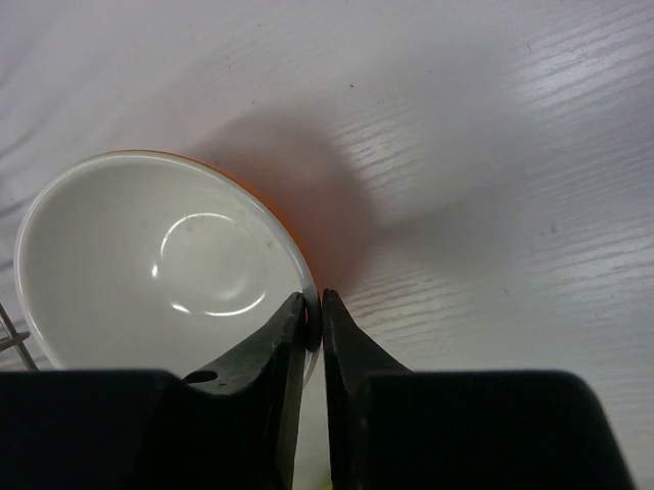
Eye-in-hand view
Prompt: Does the bowl @ (164, 265) lie left or right of the jaws?
Response: left

Prompt: How far is the bowl @ (164, 265) in front of your fingers, counting only the gripper's forward direction?
Response: 3.6 centimetres

